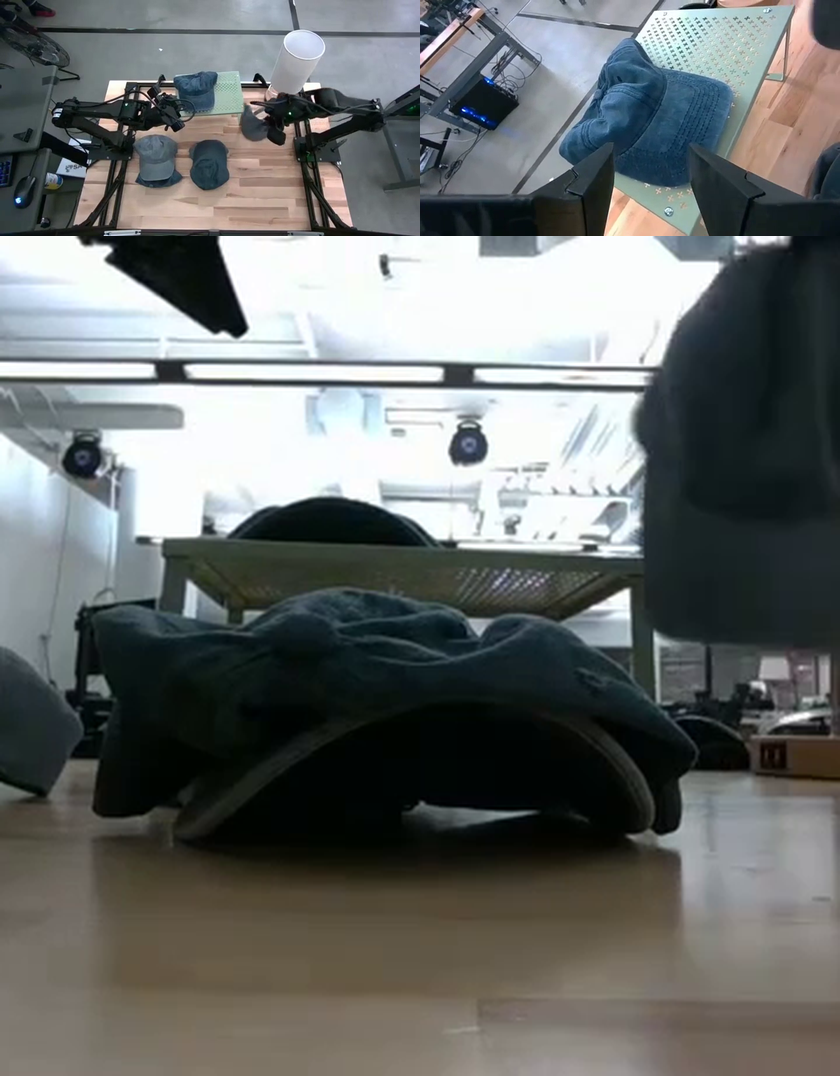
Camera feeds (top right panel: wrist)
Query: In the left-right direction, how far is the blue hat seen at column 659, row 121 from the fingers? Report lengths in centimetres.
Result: Best guess: 2.1 cm to the right.
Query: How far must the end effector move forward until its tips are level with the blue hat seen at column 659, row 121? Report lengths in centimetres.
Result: 12.4 cm more.
